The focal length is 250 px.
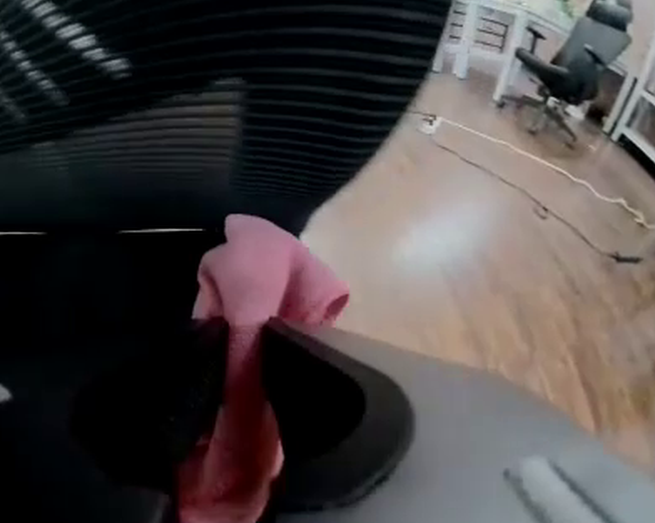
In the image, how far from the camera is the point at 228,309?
0.108 m

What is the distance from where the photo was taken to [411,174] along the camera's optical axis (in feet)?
3.206

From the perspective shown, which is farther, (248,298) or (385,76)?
(248,298)

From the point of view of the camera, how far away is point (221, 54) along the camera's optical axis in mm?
47

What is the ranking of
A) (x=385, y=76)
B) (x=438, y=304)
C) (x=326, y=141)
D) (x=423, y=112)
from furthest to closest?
(x=423, y=112)
(x=438, y=304)
(x=326, y=141)
(x=385, y=76)

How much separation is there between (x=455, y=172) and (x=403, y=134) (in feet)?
1.047

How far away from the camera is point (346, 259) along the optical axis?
72.3 cm

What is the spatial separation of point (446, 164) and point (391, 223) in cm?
49.3

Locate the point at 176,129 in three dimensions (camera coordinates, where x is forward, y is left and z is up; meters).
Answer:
(0.068, 0.051, 0.045)

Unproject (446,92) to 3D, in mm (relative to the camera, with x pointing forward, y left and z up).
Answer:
(1613, -970, 1164)

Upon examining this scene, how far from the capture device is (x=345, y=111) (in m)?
0.071

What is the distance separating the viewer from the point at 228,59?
4.9cm

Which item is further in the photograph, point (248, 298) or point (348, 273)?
point (348, 273)

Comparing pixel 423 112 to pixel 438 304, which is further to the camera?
pixel 423 112

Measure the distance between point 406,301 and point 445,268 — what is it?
0.576 feet

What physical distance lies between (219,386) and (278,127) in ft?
0.351

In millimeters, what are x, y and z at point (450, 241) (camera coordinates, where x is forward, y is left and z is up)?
(816, -391, 50)

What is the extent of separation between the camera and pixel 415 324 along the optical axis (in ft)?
2.136

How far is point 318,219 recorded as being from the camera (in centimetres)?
79.0

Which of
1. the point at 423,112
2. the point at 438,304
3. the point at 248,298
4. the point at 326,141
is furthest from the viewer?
the point at 423,112

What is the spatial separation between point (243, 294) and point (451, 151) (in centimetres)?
130.9

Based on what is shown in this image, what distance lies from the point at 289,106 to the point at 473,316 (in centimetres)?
76.3

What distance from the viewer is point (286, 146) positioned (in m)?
0.084
